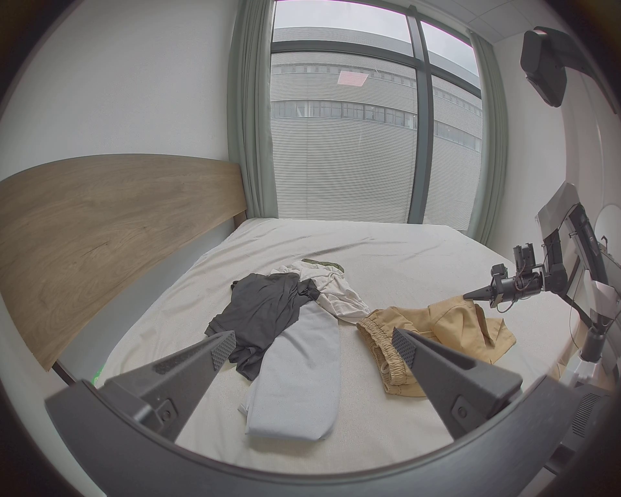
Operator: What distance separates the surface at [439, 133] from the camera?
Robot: The surface at [439, 133] sits about 1158 millimetres away.
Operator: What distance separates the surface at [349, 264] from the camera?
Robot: The surface at [349, 264] sits about 706 millimetres away.
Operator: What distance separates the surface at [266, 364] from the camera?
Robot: The surface at [266, 364] sits about 283 millimetres away.
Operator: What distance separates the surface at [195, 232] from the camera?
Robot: The surface at [195, 232] sits about 713 millimetres away.
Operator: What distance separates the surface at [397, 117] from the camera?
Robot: The surface at [397, 117] sits about 1204 millimetres away.
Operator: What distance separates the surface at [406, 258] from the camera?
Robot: The surface at [406, 258] sits about 762 millimetres away.
